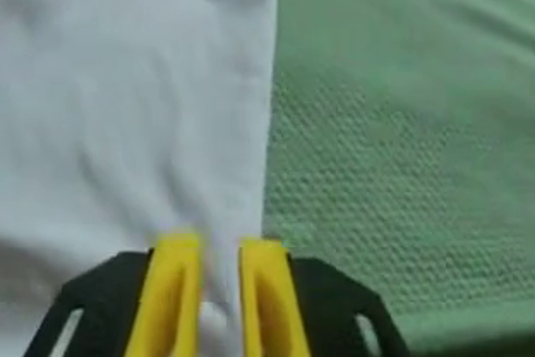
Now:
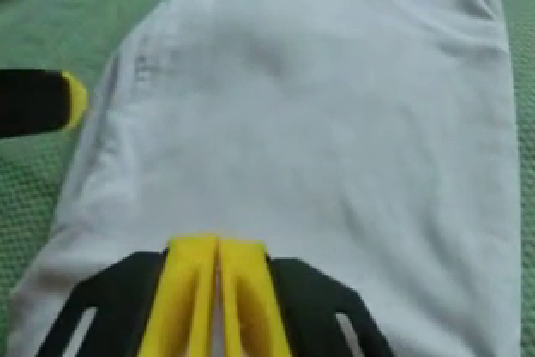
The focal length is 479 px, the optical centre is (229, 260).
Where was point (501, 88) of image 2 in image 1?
[261, 34]
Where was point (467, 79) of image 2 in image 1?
[225, 25]
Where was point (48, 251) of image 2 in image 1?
out of view
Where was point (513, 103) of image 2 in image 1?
[272, 50]
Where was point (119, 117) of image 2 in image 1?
out of view
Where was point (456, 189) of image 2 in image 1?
[200, 136]
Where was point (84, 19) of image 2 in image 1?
out of view
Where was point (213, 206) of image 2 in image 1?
out of view
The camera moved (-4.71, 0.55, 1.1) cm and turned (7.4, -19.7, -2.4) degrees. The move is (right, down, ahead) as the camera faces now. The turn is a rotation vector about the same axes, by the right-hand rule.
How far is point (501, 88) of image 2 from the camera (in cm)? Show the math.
Match in image 1: (261, 34)
Lens distortion: too large to triangulate
Depth by eye ≈ 25.5 cm
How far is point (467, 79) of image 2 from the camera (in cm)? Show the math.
Match in image 1: (225, 25)
Lens distortion: too large to triangulate
Depth by eye ≈ 25.9 cm
